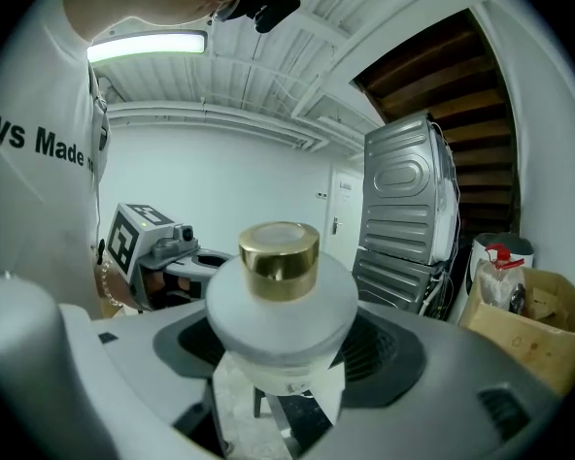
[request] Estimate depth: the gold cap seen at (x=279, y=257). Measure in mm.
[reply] 47 mm
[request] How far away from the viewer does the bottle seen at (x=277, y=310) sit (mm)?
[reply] 53 mm
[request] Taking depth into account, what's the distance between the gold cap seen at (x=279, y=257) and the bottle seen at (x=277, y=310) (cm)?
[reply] 2.3 cm
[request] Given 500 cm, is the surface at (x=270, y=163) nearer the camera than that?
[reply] yes
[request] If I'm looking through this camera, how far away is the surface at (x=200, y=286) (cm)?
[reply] 13.5 cm
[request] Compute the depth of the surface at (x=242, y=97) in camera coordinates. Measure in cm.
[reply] 150.3 cm
